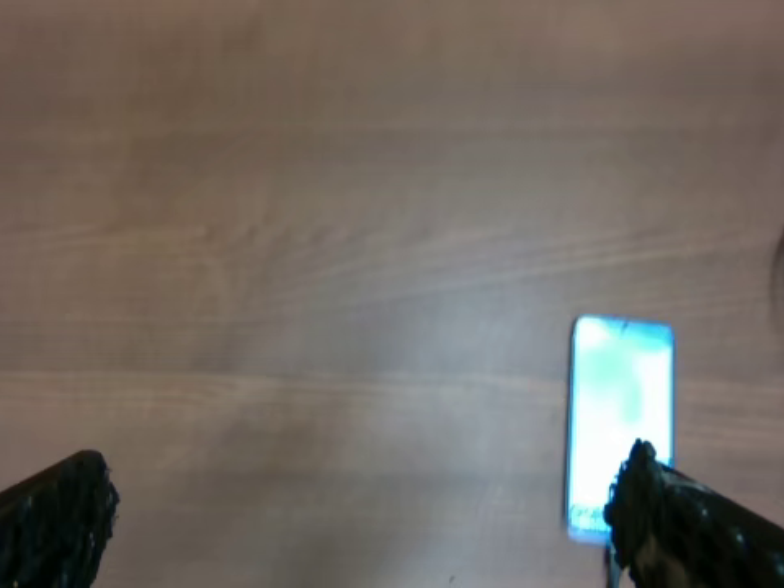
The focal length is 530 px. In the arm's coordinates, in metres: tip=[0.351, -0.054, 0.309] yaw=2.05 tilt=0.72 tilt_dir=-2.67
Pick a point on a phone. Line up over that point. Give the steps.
Phone: at (623, 348)
Spot straight below the gripper: (366, 448)
Gap right in the picture: about 0.196 m
Gap up in the picture: about 0.075 m
Picture right, in the arm's axes = (cos(yaw), sin(yaw)) = (cos(2.05), sin(2.05)) = (-0.461, 0.887)
Picture up, in the arm's axes = (-sin(yaw), cos(yaw)) = (-0.887, -0.461)
Move = gap right * picture right + gap up * picture up = 0.196 * (-0.461, 0.887) + 0.075 * (-0.887, -0.461) = (-0.157, 0.139) m
Target = tip + move = (0.351, -0.054) + (-0.157, 0.139) = (0.194, 0.085) m
Distance to move = sqrt((-0.157)^2 + 0.139^2) = 0.210 m
Already lined up (within 0.02 m)? 0.210 >= 0.02, so no
